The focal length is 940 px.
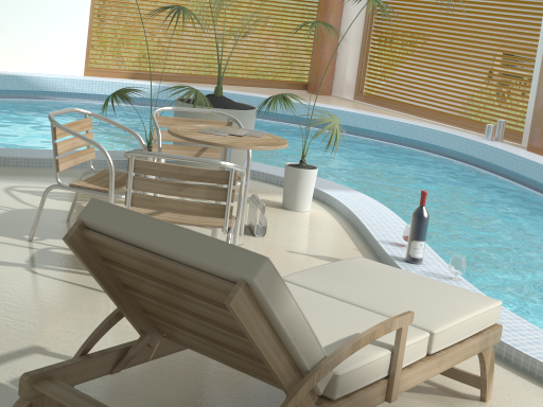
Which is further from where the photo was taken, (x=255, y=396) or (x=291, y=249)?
(x=291, y=249)

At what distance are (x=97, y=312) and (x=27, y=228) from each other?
1.41 metres

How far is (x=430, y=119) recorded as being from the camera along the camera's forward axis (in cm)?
1409

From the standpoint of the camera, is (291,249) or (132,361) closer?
(132,361)

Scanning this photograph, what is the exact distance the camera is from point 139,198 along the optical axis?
466 centimetres

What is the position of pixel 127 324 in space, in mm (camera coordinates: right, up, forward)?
(-651, -547, 4287)

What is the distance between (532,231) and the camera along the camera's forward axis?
8590mm

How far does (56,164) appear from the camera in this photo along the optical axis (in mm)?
5230

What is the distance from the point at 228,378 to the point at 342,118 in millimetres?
9678

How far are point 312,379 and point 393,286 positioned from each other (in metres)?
1.17

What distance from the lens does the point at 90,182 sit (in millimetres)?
5383

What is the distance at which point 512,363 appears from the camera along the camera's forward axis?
4455 millimetres

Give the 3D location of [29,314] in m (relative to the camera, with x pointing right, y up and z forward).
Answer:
(-1.09, -0.50, 4.25)

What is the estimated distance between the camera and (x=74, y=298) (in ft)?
14.9

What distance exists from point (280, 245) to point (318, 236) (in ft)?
1.40

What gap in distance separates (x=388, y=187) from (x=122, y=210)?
23.6 ft

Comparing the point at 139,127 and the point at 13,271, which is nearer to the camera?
the point at 13,271

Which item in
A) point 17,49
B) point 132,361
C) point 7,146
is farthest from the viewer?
point 17,49

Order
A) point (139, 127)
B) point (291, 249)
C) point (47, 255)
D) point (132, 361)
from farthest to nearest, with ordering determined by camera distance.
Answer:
1. point (139, 127)
2. point (291, 249)
3. point (47, 255)
4. point (132, 361)

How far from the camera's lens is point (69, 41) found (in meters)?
13.6

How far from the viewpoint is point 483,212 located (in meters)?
9.14

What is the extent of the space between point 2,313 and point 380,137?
9.42 m

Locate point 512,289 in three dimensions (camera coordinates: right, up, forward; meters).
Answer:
(1.66, -0.59, 6.64)
